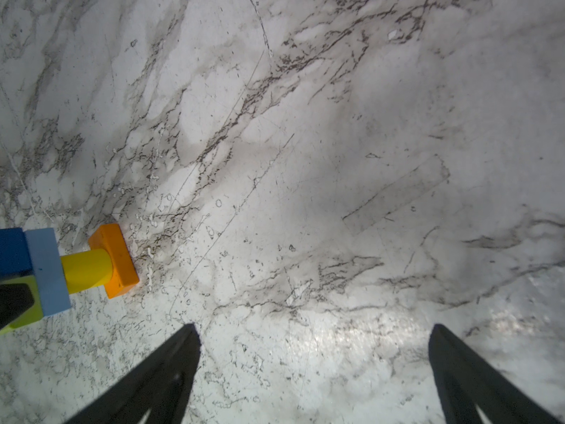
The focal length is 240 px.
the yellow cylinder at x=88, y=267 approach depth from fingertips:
91 mm
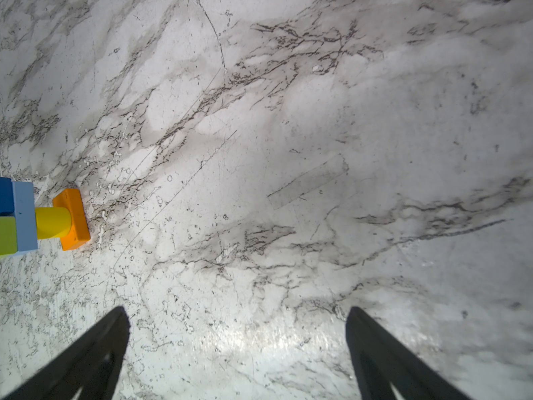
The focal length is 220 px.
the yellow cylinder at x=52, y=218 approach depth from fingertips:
128 mm
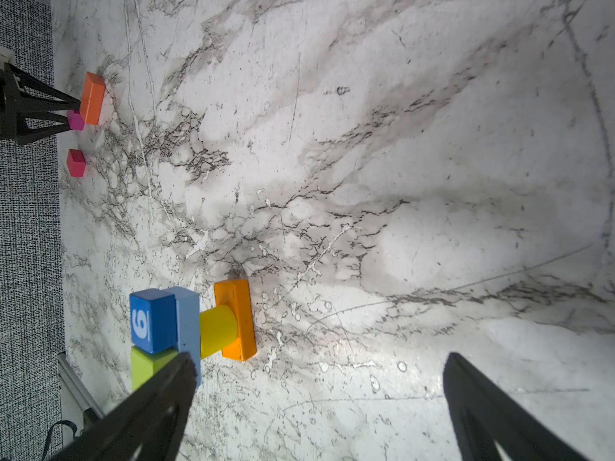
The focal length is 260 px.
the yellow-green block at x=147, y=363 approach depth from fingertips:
41 mm
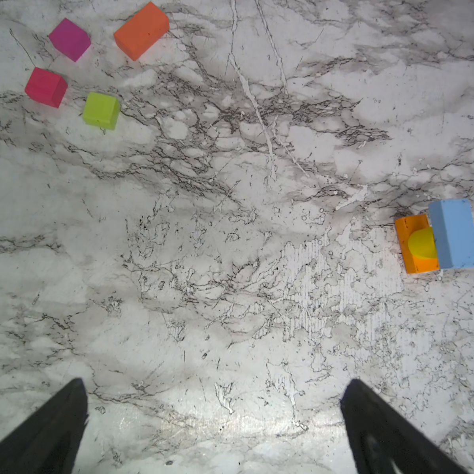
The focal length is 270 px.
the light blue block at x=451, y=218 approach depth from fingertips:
164 mm
